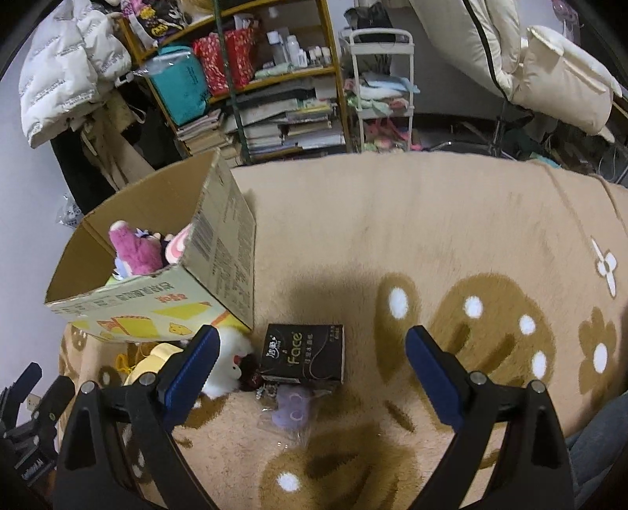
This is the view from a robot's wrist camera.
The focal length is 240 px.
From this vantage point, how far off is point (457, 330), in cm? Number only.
18.2
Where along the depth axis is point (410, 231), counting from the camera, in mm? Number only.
247
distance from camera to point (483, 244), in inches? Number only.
8.7
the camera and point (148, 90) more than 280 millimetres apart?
yes
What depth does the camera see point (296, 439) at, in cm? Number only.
16.0
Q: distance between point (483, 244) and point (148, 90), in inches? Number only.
49.5
